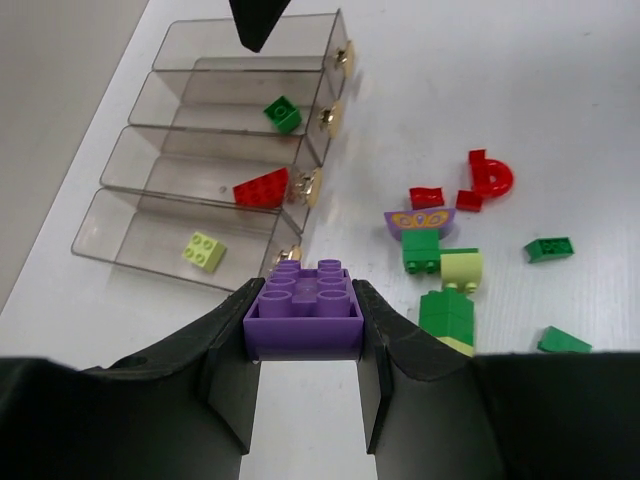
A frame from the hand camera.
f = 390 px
### What's the camera's distance to the green brick near [283, 114]?
A: 44.5 cm
B: 188.0 cm
C: 21.7 cm
D: 91.5 cm
A

### For a two-finger grasp, how wide is the green brick near [283, 114]?
A: 6.2 cm
B: 4.4 cm
C: 8.7 cm
D: 3.1 cm
D

### I need the actual distance from the green brick near [283, 114] to the gold handle near [330, 119], not the on-screen one.
A: 4.7 cm
B: 7.2 cm
C: 17.2 cm
D: 11.1 cm
B

### I'd like the distance from the camera to the purple brick near [314, 324].
A: 10.4 cm
B: 4.5 cm
C: 6.9 cm
A

### Could you estimate how far the gold handle near [330, 119] is from the camera?
A: 26.4 cm
B: 40.0 cm
B

